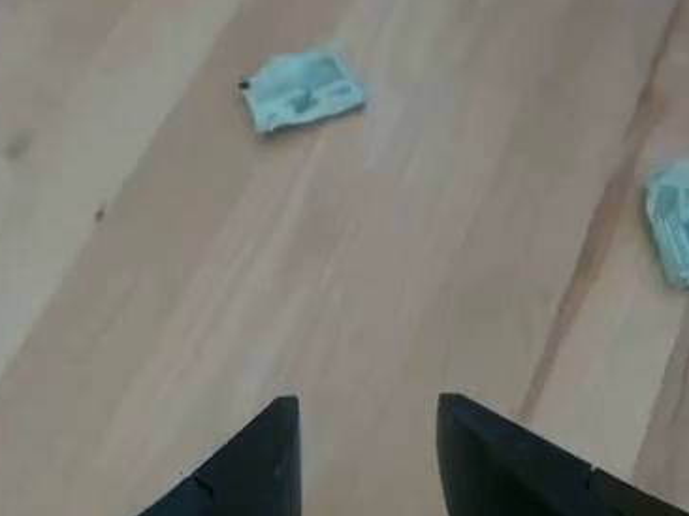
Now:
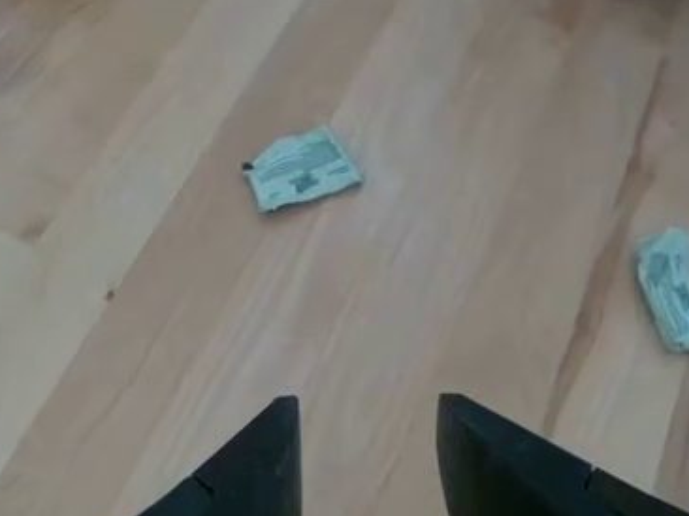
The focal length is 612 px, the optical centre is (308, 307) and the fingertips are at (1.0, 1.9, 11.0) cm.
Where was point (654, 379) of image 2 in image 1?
[655, 315]
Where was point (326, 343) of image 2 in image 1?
[323, 272]
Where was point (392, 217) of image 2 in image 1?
[393, 143]
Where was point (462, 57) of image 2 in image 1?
out of view
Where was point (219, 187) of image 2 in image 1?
[214, 105]
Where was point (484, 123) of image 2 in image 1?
[493, 45]
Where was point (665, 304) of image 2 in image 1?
[671, 238]
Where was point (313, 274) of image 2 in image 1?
[311, 199]
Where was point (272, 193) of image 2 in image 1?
[269, 113]
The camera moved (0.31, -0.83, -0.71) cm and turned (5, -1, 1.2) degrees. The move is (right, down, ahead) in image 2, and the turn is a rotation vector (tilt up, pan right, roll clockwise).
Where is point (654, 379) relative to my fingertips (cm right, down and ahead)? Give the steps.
In image 1: (655, 315)
Lens distortion: small
Without the rotation = (655, 315) rotated by (-5, 1, -1.2) degrees = (672, 361)
Parallax in x = 672 − 654 = 18 px
Pixels from centre = 672 − 308 = 364 px
Depth = (focal length × move right − pixels from centre × move ahead) / parallax = (612 × 0.31 − 364 × (-0.71)) / 18 = (189.72 − (-258.44)) / 18 = 448.16 / 18 = 24.9 cm
Right of the camera = (x − centre x) × depth / focal length = (654 − 308) × 24.9 / 612 = 14.1 cm
Down from the camera = (y − centre y) × depth / focal length = (379 − 307) × 24.9 / 612 = 2.9 cm
From the fingertips = (right, down, depth) − fingertips = (14.1, 2.9, 24.9) − (1.0, 1.9, 11.0) = (13.1, 1.0, 13.9) cm
If I closed now, would that point be between the fingertips? no
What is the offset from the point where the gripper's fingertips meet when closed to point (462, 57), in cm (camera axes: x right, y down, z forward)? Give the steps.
In image 1: out of view, so can't triangulate
Depth ≈ 31.5 cm
Right of the camera ≈ 8.0 cm
Down from the camera ≈ -13.0 cm
From the fingertips = (right, down, depth) − fingertips = (8.0, -13.0, 31.5) − (1.0, 1.9, 11.0) = (7.0, -14.9, 20.5) cm
If I closed now, would that point be between the fingertips? no
